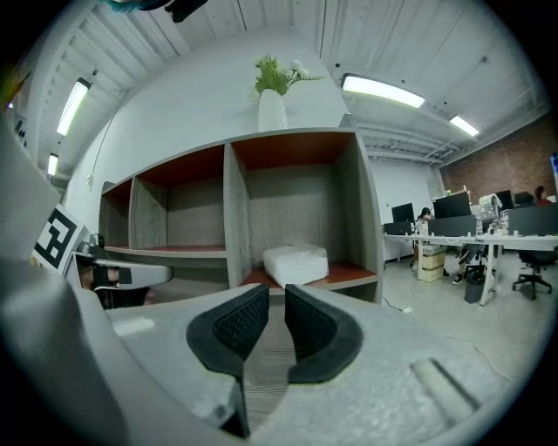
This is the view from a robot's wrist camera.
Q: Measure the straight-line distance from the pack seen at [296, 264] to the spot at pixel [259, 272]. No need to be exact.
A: 12 cm.
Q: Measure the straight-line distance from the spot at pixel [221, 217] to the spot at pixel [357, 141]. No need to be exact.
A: 37 cm.
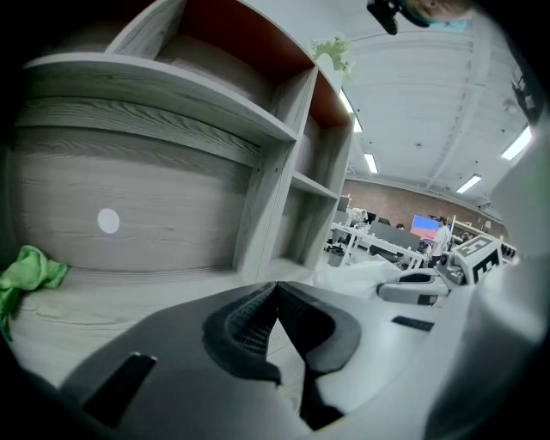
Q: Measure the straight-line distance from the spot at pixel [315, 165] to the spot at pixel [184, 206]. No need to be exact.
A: 45 cm.
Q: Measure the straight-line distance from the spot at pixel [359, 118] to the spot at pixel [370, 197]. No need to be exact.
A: 302 cm.
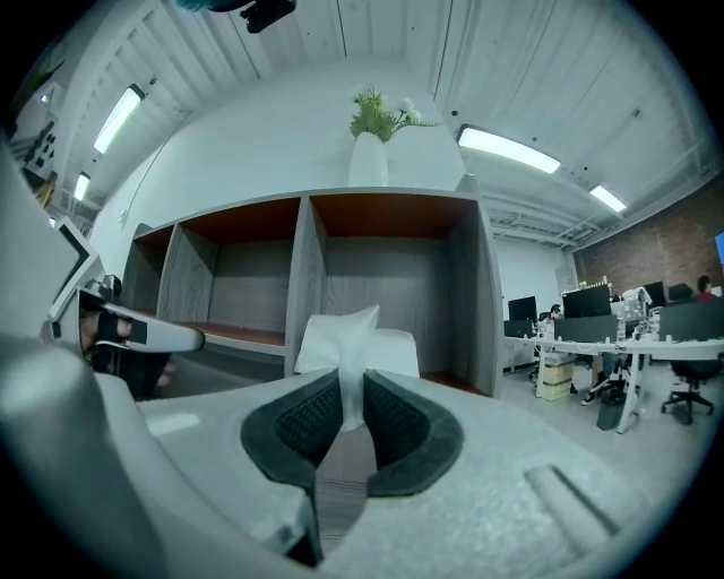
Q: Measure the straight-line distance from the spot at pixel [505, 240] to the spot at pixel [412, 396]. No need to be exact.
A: 429 cm.
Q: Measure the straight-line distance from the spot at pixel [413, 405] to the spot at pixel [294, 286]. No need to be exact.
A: 17 cm.
